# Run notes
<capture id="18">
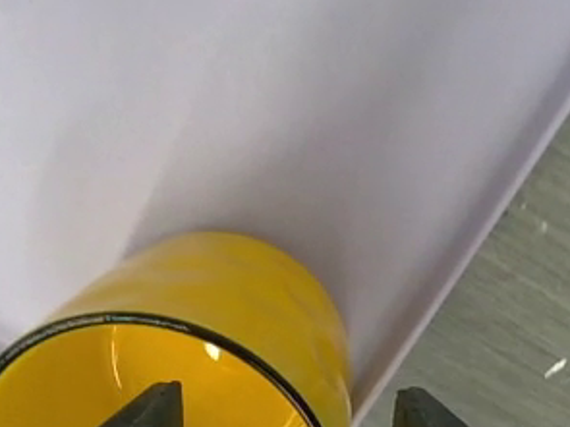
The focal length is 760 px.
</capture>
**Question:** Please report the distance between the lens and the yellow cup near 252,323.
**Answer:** 17 centimeters.

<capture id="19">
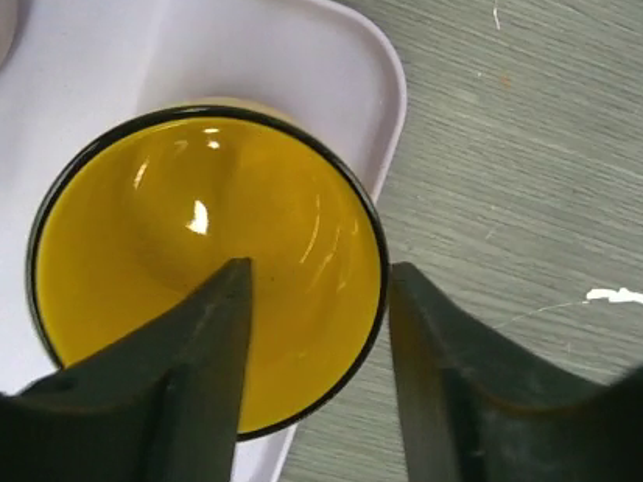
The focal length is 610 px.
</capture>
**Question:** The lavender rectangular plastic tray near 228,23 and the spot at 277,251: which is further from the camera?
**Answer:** The lavender rectangular plastic tray near 228,23.

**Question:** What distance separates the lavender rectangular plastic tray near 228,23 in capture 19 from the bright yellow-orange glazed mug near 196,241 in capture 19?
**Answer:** 9 centimeters.

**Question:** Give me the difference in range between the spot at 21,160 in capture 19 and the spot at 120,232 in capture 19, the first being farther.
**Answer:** 5 centimeters.

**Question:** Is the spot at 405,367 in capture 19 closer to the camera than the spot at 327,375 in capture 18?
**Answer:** Yes.

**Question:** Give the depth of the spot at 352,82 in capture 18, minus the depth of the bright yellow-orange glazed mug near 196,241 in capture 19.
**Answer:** 4 centimeters.

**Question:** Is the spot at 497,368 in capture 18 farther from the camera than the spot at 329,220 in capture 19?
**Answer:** Yes.

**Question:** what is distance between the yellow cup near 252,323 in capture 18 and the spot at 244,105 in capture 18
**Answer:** 8 centimeters.

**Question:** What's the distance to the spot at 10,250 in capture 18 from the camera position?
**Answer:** 25 centimeters.

